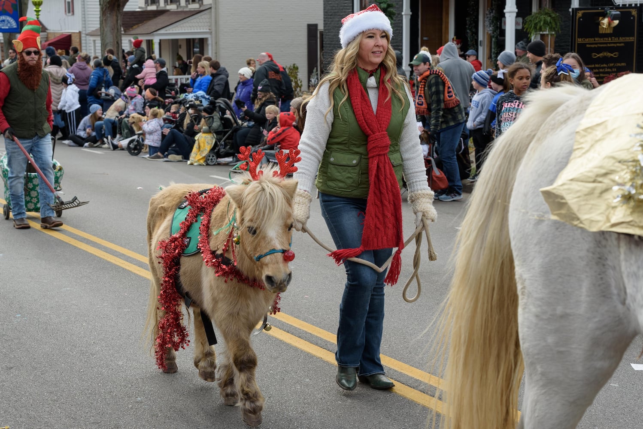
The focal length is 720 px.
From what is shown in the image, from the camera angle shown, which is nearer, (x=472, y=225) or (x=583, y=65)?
(x=472, y=225)

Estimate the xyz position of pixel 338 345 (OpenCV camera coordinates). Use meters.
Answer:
(0.11, 0.82, 4.47)

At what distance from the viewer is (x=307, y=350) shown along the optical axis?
5215 millimetres

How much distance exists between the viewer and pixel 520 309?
8.02 ft

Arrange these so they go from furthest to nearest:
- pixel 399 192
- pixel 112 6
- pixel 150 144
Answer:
1. pixel 112 6
2. pixel 150 144
3. pixel 399 192

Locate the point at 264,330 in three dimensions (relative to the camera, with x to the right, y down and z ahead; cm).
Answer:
(-44, 91, 561)

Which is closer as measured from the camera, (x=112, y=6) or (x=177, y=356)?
(x=177, y=356)

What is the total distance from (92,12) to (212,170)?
40.2 metres

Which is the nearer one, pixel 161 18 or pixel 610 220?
pixel 610 220

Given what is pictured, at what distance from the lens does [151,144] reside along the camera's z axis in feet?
54.5

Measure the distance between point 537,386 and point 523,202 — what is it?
0.62m

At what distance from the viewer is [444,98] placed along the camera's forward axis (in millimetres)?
10773

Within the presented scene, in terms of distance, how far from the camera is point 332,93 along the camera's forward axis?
4.12 metres

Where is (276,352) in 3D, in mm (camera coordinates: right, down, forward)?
(-326, 1002, 5215)

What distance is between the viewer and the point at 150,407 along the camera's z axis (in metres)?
4.34

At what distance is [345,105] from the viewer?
162 inches

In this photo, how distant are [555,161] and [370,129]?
1814 millimetres

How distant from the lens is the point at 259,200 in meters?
3.64

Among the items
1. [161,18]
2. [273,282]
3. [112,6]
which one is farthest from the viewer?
[161,18]

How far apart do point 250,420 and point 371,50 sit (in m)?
2.18

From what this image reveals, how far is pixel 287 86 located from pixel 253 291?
12.6 meters

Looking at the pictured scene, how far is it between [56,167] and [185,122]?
6.24m

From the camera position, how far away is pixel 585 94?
8.42ft
